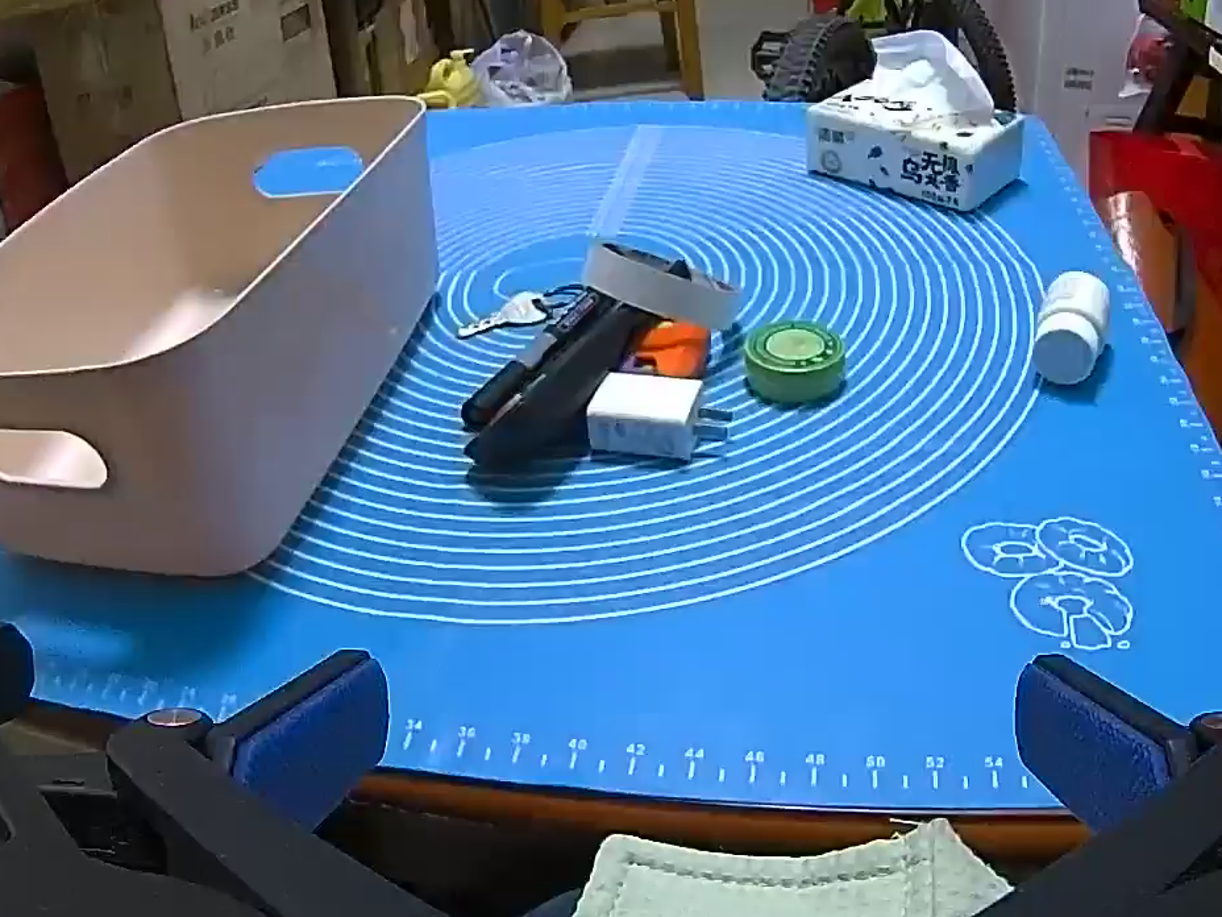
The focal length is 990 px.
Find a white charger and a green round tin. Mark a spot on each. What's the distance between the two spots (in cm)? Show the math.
White charger: at (649, 419), depth: about 43.0 cm
Green round tin: at (796, 359), depth: about 47.0 cm
Offset across the image: about 7.3 cm
Depth offset = 47.0 - 43.0 = 4.0 cm
Straight-line distance = sqrt(offset across the image^2 + depth offset^2) = sqrt(7.3^2 + 4.0^2) = 8.3 cm
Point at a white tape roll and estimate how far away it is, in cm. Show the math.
Location: (664, 283)
Opposite edges: (584, 267), (739, 308)
Span in pixels = sqrt((739 - 584)^2 + (308 - 267)^2) = 160 px
Actual span: about 8.1 cm
Depth = focal length * actual span / span in pixels = 990 * 8.1 / 160 = 50.1 cm
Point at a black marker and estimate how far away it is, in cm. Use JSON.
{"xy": [498, 393], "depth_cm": 46.7}
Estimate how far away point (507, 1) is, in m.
2.421
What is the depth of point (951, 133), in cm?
63.0
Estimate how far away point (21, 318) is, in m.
0.425
